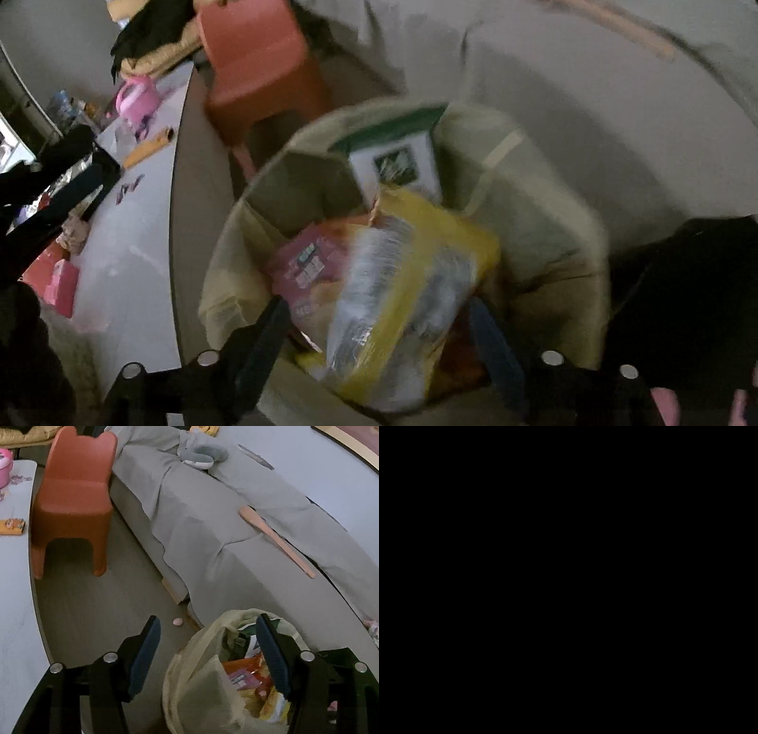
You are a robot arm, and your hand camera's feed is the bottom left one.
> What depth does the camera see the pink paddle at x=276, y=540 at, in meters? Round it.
0.79 m from the camera.
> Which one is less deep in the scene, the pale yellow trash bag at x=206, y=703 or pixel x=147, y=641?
Going with pixel x=147, y=641.
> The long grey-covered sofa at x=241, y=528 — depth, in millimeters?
Estimated at 760 mm.
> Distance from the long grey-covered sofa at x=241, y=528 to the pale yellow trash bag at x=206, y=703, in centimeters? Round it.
~70 cm
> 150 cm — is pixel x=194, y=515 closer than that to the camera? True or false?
true
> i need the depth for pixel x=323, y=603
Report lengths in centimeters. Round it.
I'd say 62 cm.
